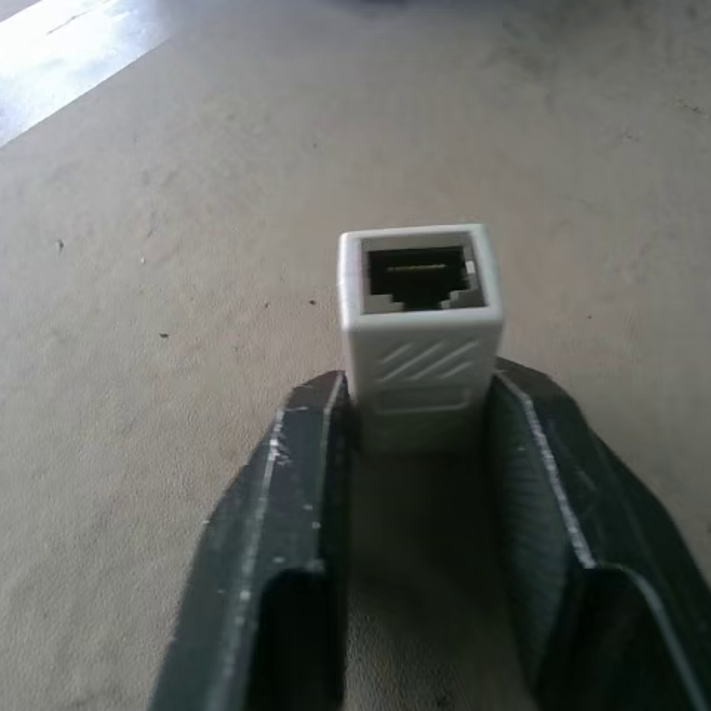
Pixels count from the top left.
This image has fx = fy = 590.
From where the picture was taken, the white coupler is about 79 mm away.
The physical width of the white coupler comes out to 21 mm.
